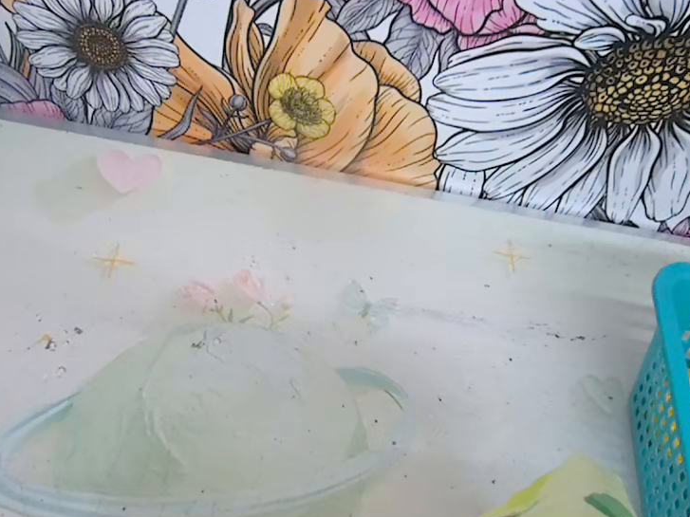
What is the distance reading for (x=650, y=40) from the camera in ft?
1.67

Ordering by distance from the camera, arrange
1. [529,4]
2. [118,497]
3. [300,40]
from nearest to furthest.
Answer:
[118,497] → [529,4] → [300,40]

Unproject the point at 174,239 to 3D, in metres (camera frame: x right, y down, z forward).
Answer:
(-0.134, -0.011, 0.513)

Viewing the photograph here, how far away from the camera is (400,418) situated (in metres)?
0.45

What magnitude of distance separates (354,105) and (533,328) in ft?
0.77

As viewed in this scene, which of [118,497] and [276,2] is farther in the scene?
[276,2]

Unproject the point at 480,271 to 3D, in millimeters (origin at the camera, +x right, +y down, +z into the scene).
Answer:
(116, 13, 546)

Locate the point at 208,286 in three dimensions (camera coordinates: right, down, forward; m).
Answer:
(-0.104, 0.023, 0.491)

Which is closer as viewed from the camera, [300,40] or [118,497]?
[118,497]

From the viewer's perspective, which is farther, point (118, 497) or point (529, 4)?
point (529, 4)

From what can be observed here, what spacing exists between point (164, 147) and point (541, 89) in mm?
330

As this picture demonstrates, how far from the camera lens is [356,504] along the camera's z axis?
0.40m

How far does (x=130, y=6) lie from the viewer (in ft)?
1.73

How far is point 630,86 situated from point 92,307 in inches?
17.82

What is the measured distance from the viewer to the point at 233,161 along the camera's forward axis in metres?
0.60

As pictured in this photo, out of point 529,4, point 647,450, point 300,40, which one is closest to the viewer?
point 647,450

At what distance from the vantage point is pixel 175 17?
53.1cm

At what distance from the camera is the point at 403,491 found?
0.41 m

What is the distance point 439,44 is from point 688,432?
329 mm

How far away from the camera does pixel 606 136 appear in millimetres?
571

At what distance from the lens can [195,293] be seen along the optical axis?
0.48 m

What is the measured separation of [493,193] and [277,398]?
305 mm

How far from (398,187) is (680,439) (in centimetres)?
34.5
